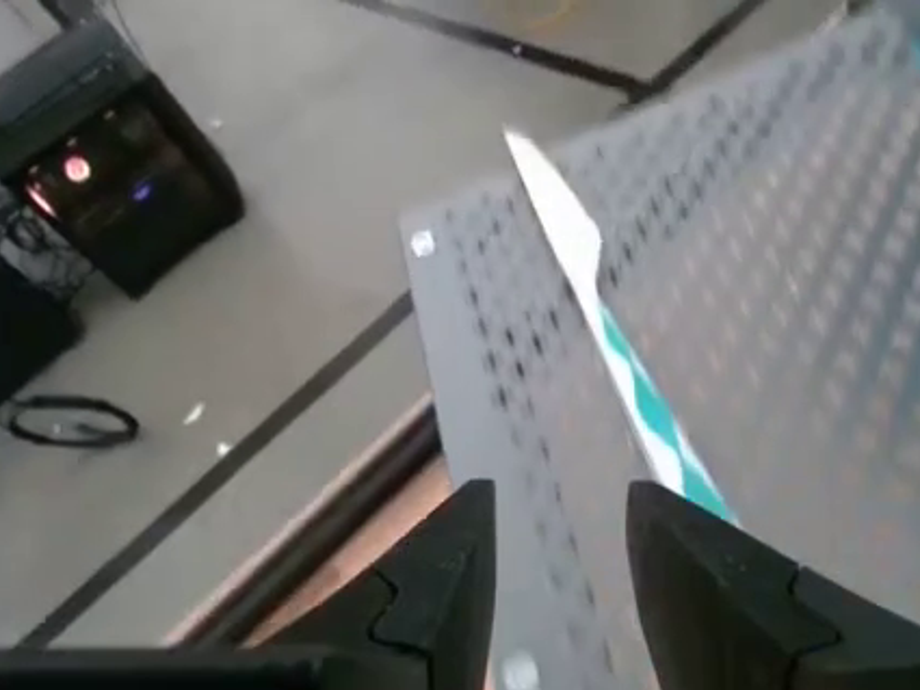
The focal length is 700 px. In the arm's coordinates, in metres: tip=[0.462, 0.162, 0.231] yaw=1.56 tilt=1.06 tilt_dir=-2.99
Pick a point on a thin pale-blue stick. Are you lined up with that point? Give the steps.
Thin pale-blue stick: pixel (615, 355)
Going straight down, the gripper lands at: (635, 670)
Error right in the picture ≈ 0.006 m, ignoring height (the point only appears left of the landing spot because of the viewpoint)
Error up in the picture ≈ 0.091 m
Picture right, in the arm's axes = (cos(yaw), sin(yaw)) = (cos(1.56), sin(1.56)) = (0.011, 1.000)
Picture up, in the arm's axes = (-sin(yaw), cos(yaw)) = (-1.000, 0.011)
Move = error right × picture right + error up × picture up = 0.006 × (0.011, 1.000) + 0.091 × (-1.000, 0.011) = (-0.091, 0.007) m
New position = tip + move = (0.462, 0.162) + (-0.091, 0.007) = (0.371, 0.169) m
Distance to move = √((-0.091)² + 0.007²) = 0.091 m
Lined up (within 0.02 m)? 0.091 ≥ 0.02, so no
